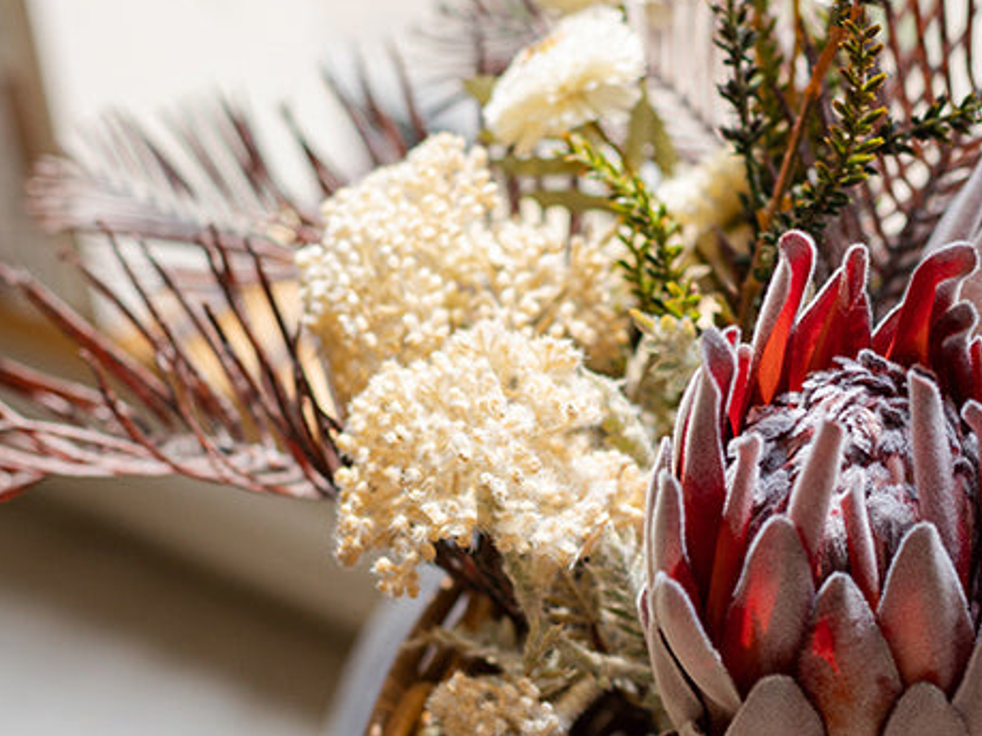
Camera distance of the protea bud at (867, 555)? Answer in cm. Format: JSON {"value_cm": 49.1}
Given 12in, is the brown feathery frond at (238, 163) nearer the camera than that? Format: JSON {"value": false}
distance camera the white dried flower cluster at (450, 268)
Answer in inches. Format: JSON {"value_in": 23.3}
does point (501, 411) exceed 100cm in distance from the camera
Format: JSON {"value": false}
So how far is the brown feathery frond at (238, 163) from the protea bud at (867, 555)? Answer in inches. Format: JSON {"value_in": 10.9}
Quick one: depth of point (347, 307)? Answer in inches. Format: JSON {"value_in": 22.8}
